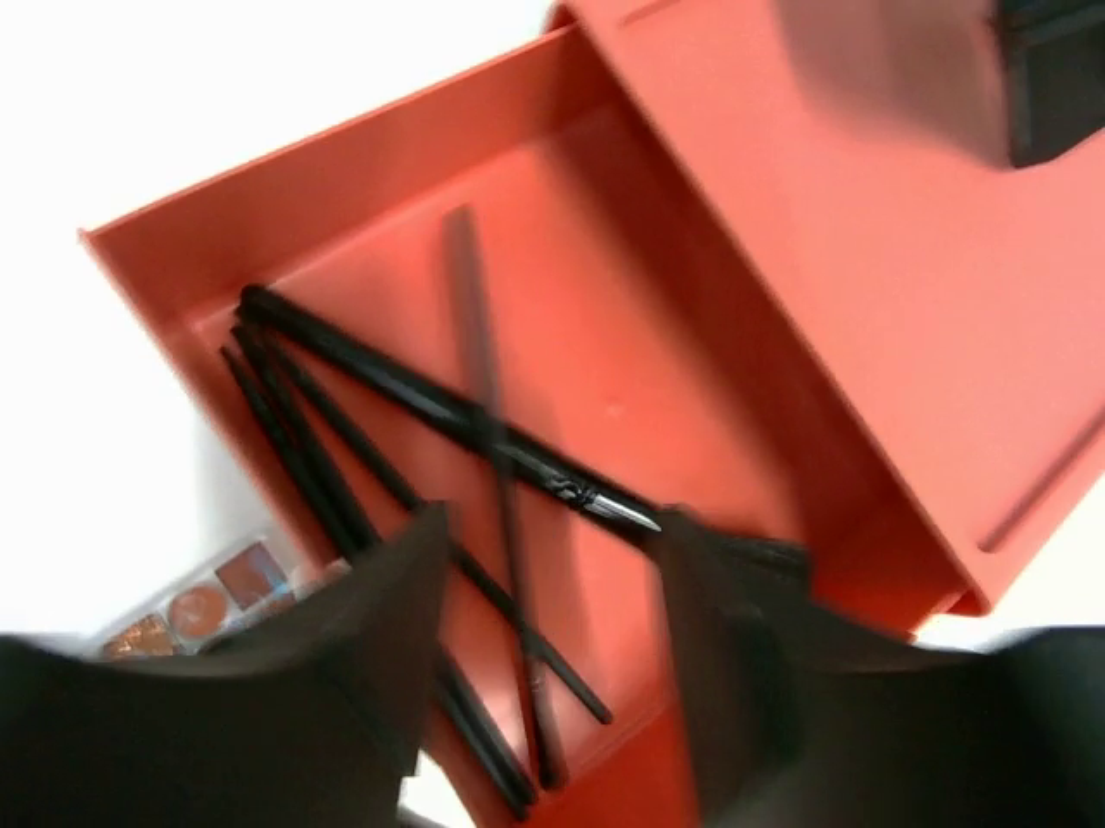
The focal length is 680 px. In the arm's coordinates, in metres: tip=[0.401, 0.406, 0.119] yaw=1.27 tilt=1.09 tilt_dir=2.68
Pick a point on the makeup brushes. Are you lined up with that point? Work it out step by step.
Makeup brushes: pixel (372, 366)
Spot straight below the gripper: (494, 535)
Error right in the image ≈ -0.039 m
Error up in the image ≈ 0.049 m
Image right, in the arm's axes = (cos(yaw), sin(yaw)) = (cos(1.27), sin(1.27)) = (0.296, 0.955)
Image up, in the arm's axes = (-sin(yaw), cos(yaw)) = (-0.955, 0.296)
Move = error right × image right + error up × image up = -0.039 × (0.296, 0.955) + 0.049 × (-0.955, 0.296) = (-0.058, -0.023) m
New position = tip + move = (0.401, 0.406) + (-0.058, -0.023) = (0.343, 0.383) m
Length of the move = √((-0.058)² + (-0.023)²) = 0.062 m
Lined up (within 0.02 m)? 0.062 ≥ 0.02, so no
